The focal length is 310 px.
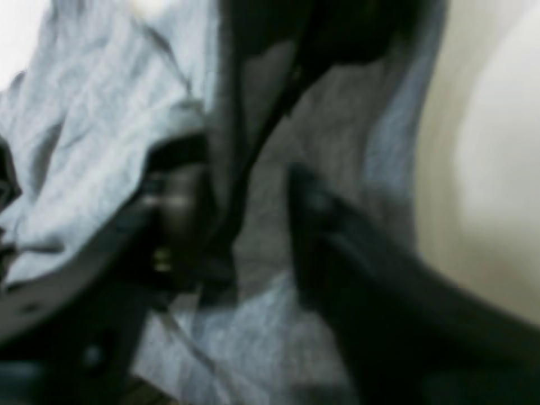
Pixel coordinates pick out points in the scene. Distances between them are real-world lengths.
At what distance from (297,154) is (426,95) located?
0.049 m

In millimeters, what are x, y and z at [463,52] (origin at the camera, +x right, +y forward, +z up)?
(70, 119, 55)

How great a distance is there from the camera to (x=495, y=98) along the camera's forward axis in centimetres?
11.5

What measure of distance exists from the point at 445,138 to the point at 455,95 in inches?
0.62

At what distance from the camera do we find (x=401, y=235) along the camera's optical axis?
116 millimetres

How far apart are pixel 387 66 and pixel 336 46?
0.065 ft

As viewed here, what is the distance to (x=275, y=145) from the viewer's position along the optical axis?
0.125 m

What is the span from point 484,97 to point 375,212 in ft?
0.185

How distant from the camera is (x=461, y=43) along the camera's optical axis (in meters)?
0.119

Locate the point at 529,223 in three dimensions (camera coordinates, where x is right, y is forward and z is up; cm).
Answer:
(8.6, 11.0, -0.7)

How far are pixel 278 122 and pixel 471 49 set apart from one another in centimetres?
7.4

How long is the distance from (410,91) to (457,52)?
2.6cm

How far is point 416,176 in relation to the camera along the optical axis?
0.381 ft

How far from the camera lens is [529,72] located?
0.366 feet

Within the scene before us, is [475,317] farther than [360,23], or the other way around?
[360,23]

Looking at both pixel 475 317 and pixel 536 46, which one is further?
pixel 536 46

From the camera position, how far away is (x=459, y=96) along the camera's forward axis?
11.9cm

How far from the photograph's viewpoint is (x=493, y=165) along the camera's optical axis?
0.376ft

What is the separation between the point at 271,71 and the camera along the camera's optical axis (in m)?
0.119

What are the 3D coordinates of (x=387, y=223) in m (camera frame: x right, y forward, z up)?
(0.041, 0.114, -0.007)

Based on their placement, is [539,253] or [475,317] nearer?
[475,317]
